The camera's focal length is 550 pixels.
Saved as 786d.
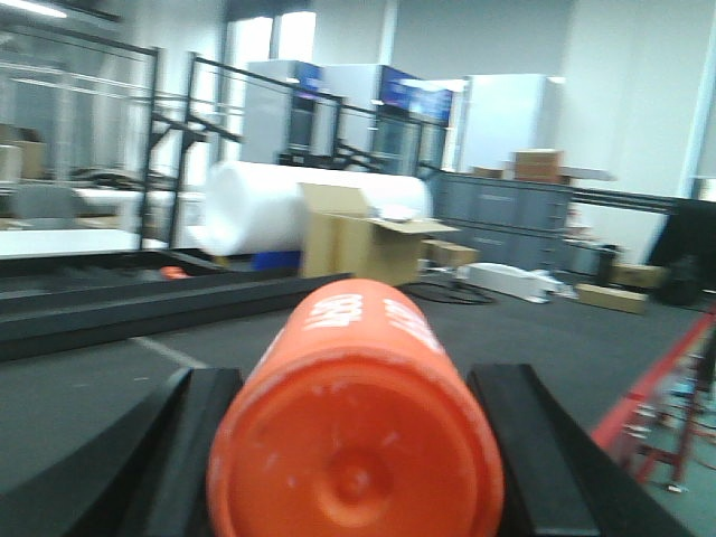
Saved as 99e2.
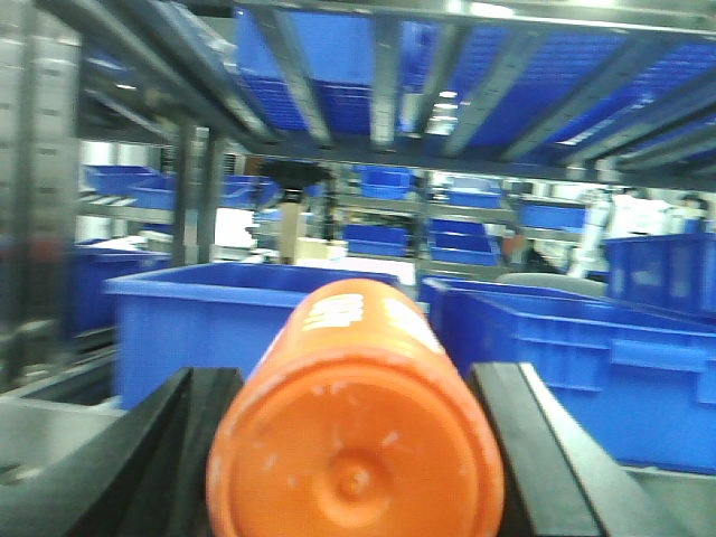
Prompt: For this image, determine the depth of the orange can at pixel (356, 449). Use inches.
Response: 3.3 in.

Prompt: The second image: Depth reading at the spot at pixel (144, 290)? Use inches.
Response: 25.2 in.

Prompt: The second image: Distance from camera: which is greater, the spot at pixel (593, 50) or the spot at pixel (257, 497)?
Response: The spot at pixel (593, 50).

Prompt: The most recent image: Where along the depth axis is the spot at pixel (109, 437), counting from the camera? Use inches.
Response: 3.6 in.

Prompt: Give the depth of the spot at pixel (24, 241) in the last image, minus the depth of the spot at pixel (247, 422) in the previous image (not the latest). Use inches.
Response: 22.8 in.

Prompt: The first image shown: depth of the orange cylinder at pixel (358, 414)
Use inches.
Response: 3.6 in.

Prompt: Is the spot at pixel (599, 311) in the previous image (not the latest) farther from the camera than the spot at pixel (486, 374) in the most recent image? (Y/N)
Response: Y.

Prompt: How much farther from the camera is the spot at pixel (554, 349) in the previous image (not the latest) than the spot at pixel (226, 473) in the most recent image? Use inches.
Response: 47.5 in.

